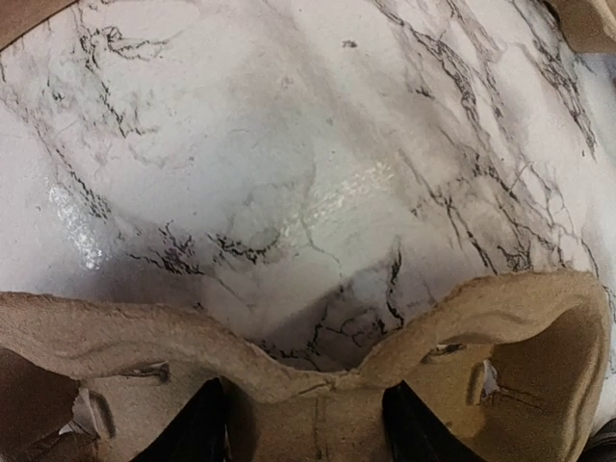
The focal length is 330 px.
What is the current distance between the fingertips and the brown pulp cup carrier at pixel (x=540, y=326), in meters?
0.073
